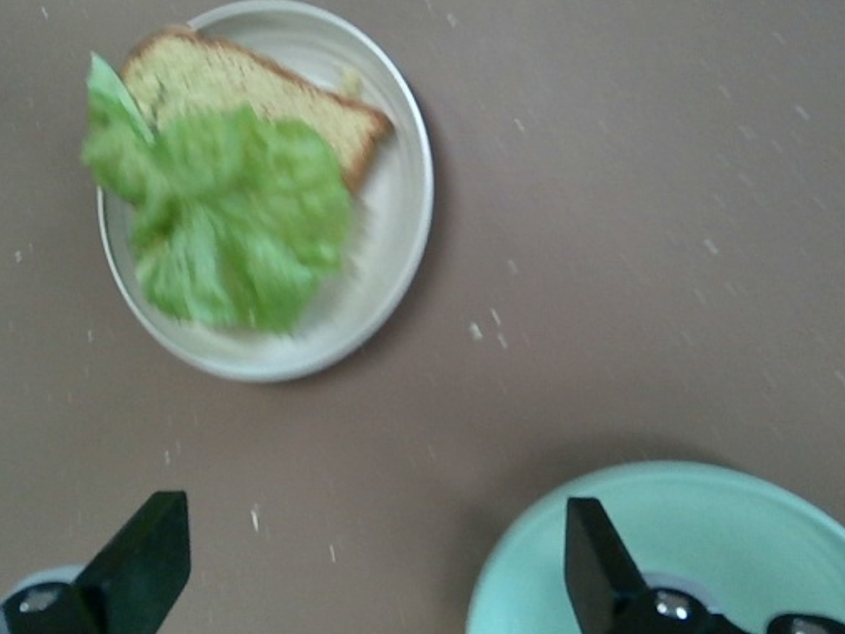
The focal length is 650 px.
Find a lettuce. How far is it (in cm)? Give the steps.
Location: (238, 197)
Edges: (167, 313), (232, 112)
Apparent size = √((232 - 167)² + (313 - 112)²) = 211 px
Actual size ≈ 11.2 cm
Distance from the camera = focal length × actual size / apparent size = 650 × 11.2 / 211 = 34.5 cm
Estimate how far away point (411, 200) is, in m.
0.328
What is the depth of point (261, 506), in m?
0.368
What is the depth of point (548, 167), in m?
0.323
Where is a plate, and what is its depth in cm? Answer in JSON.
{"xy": [311, 40], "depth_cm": 34.1}
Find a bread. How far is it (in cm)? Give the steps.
Location: (182, 72)
Edges: (126, 62), (376, 144)
Apparent size = √((376 - 126)² + (144 - 62)²) = 263 px
Actual size ≈ 14.3 cm
Distance from the camera = focal length × actual size / apparent size = 650 × 14.3 / 263 = 35.3 cm
